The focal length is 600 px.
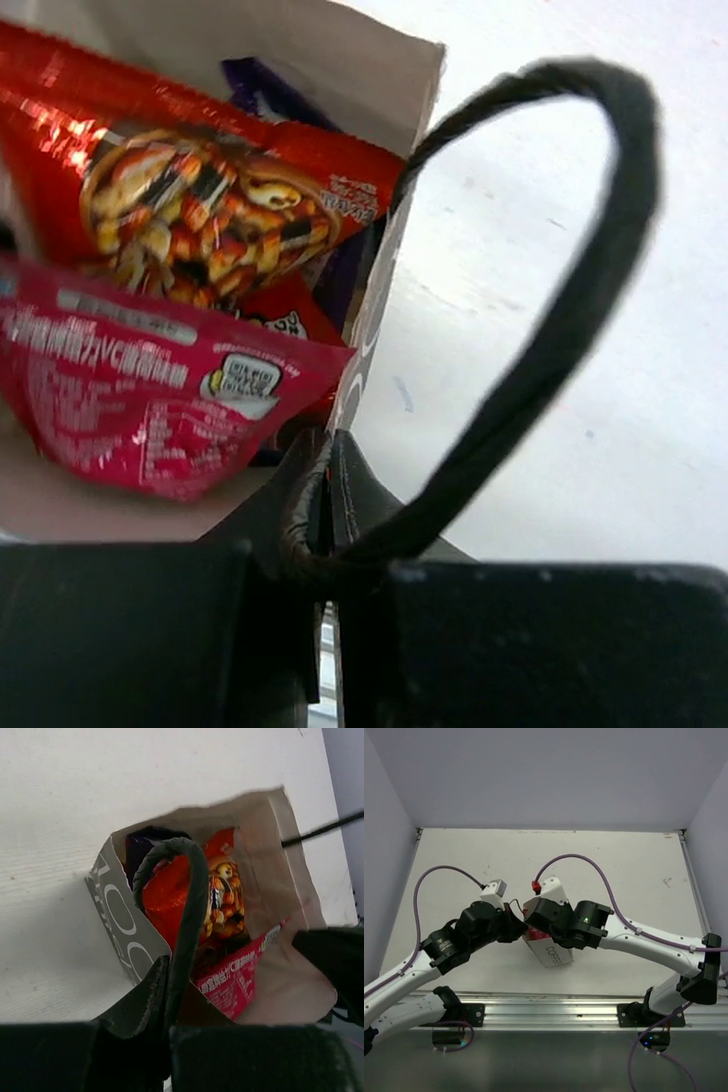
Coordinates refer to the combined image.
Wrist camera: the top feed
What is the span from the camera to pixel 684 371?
0.424 m

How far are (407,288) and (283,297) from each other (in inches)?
8.72

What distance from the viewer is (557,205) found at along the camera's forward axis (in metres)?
0.385

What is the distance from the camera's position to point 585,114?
0.382m

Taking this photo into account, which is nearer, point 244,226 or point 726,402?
point 244,226

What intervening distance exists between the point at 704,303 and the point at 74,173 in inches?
16.48

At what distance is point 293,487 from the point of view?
0.333ft

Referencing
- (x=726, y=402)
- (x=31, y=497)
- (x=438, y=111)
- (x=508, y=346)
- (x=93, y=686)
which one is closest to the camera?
(x=93, y=686)

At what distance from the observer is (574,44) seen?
374 mm

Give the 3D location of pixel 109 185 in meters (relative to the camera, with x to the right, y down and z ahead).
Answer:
(-0.056, -0.039, 0.129)

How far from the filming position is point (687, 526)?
17.41 inches

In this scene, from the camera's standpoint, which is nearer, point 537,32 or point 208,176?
point 208,176

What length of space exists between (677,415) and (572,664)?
0.449m

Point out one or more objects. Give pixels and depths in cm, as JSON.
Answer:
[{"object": "red bag", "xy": [184, 190], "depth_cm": 13.4}, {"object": "pink-red sachet", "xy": [123, 398], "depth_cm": 13.9}]

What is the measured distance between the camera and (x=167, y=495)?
157mm

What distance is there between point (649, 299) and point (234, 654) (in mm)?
430

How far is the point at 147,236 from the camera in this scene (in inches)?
5.34

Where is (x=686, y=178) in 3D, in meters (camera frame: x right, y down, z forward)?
(0.213, -0.123, 0.405)
